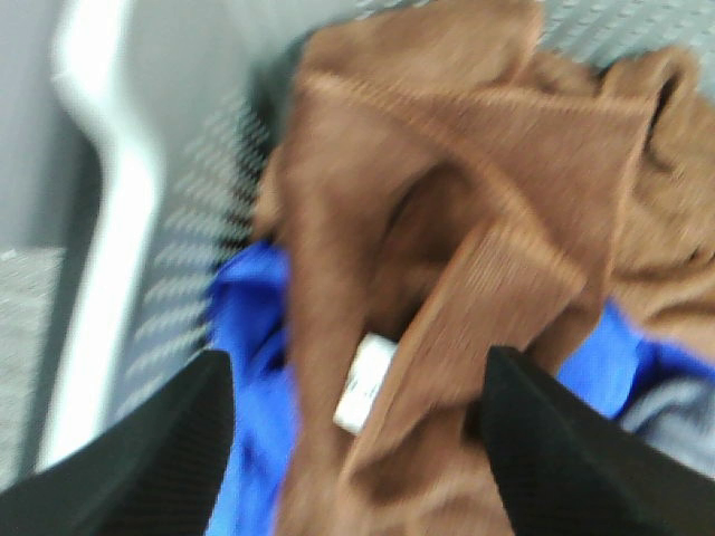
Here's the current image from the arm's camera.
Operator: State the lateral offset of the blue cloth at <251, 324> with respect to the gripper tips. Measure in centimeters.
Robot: About 3.9 centimeters to the left.
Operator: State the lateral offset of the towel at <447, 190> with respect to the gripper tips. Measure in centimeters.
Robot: About 3.5 centimeters to the right.
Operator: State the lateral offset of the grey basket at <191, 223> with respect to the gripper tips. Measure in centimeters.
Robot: About 5.1 centimeters to the left.
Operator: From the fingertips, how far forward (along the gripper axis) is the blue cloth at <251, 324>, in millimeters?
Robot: About 89 millimeters, forward only.
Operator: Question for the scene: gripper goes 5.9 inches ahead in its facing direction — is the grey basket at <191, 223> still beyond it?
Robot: Nope.
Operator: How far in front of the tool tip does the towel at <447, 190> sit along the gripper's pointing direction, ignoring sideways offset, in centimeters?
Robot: Looks like 9.5 centimeters.
